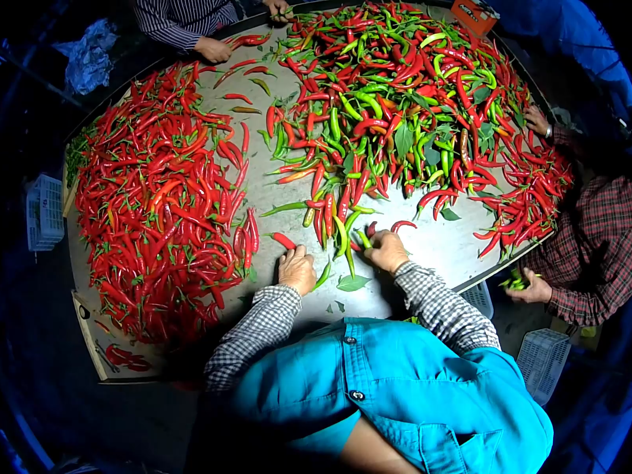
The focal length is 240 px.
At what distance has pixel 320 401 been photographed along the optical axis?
0.646ft

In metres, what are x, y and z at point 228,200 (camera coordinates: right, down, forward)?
(-0.231, -0.096, 0.608)

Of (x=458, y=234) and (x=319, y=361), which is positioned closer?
(x=319, y=361)

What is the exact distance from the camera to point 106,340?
58.1 cm

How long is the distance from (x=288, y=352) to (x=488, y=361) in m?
0.255

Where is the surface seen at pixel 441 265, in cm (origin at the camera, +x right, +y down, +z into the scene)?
(32.6, 7.4, 57.0)

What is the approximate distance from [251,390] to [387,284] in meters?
0.437

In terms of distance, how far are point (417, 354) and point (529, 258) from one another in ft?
2.601

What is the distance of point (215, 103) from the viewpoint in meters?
0.667

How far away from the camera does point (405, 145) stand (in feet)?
1.681

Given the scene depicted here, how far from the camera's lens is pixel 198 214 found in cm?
56.8

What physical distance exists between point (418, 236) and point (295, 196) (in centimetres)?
33.5

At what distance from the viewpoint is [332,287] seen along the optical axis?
598 mm

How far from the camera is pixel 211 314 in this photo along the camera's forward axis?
0.588m

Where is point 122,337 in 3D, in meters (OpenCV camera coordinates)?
(-0.666, 0.342, 0.584)

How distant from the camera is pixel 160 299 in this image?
1.730 feet

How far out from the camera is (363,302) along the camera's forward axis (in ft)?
1.937

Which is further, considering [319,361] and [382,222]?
[382,222]

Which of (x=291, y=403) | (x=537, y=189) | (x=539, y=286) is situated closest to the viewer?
(x=291, y=403)

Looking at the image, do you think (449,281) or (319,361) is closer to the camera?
(319,361)

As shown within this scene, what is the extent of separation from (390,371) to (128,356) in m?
0.867

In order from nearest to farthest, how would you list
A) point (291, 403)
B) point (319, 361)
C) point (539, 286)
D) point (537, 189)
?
point (291, 403)
point (319, 361)
point (539, 286)
point (537, 189)

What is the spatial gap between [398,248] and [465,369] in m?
0.311
